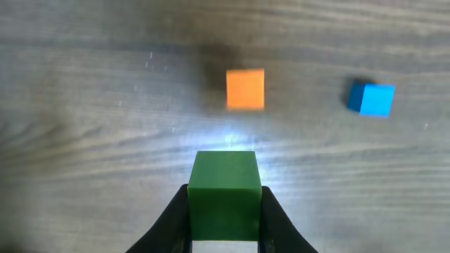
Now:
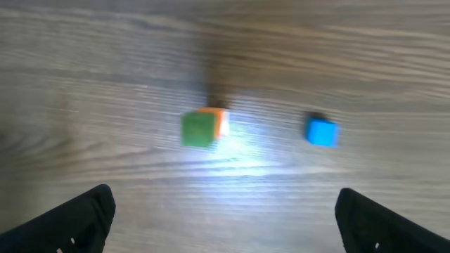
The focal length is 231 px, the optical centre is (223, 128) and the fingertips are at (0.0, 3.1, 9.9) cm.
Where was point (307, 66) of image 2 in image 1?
[349, 19]
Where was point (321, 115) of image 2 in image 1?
[367, 79]
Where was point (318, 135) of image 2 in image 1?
[368, 102]
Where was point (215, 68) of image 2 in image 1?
[237, 27]
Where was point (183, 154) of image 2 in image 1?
[200, 135]
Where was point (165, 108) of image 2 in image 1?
[177, 80]
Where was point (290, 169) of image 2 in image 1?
[328, 147]
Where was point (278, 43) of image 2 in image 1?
out of view
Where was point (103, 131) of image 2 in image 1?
[102, 113]
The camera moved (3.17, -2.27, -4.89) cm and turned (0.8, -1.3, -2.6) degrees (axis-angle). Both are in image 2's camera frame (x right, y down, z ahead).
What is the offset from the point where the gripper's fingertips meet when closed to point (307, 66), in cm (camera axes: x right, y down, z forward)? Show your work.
Match in image 1: (349, 19)
Lens distortion: small
With the camera's turn undone = (349, 19) rotated by (-0.8, 1.3, 2.6) degrees = (360, 28)
Parallax in x = 360 − 307 = 53 px
Pixels from centre = 360 − 223 = 137 px
Depth = (focal length × move right − pixels from centre × move ahead) ÷ parallax = (231 × 3.17 − 137 × (-4.89)) ÷ 53 = (732.27 − (-669.93)) ÷ 53 = 1402.2 ÷ 53 = 26.5 cm
Right of the camera = (x − centre x) × depth ÷ focal length = (307 − 223) × 26.5 ÷ 231 = 9.6 cm
Down from the camera = (y − centre y) × depth ÷ focal length = (66 − 128) × 26.5 ÷ 231 = -7.1 cm
Offset = (right, down, depth) − fingertips = (9.6, -7.1, 26.5) − (0.0, 3.1, 9.9) = (9.6, -10.2, 16.6) cm
Would the fingertips close on that exact spot? no
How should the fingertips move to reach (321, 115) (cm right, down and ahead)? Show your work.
Match in image 1: (367, 79)
Lens distortion: small
With the camera's turn undone = (367, 79) rotated by (-0.8, 1.3, 2.6) degrees = (376, 88)
Parallax in x = 376 − 321 = 55 px
Pixels from centre = 376 − 223 = 153 px
Depth = (focal length × move right − pixels from centre × move ahead) ÷ parallax = (231 × 3.17 − 153 × (-4.89)) ÷ 55 = (732.27 − (-748.17)) ÷ 55 = 1480.44 ÷ 55 = 26.9 cm
Right of the camera = (x − centre x) × depth ÷ focal length = (321 − 223) × 26.9 ÷ 231 = 11.4 cm
Down from the camera = (y − centre y) × depth ÷ focal length = (115 − 128) × 26.9 ÷ 231 = -1.5 cm
Offset = (right, down, depth) − fingertips = (11.4, -1.5, 26.9) − (0.0, 3.1, 9.9) = (11.4, -4.6, 17.0) cm
Would the fingertips close on that exact spot? no
